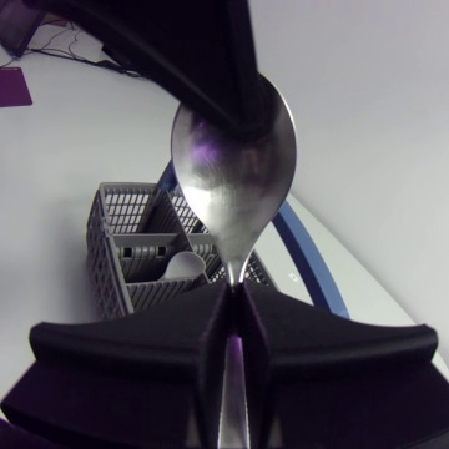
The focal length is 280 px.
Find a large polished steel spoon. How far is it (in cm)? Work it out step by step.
Location: (233, 173)
Opposite edges: (189, 203), (293, 169)
Apparent size = sqrt((293 - 189)^2 + (203 - 169)^2) = 109 px
Real size: about 4.0 cm
Distance from the camera = focal length * real size / apparent size = 280 * 4.0 / 109 = 10.3 cm
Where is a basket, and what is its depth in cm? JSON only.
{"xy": [145, 226], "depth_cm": 32.1}
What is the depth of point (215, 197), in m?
0.104
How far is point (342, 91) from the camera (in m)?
0.639
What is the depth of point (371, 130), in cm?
62.0
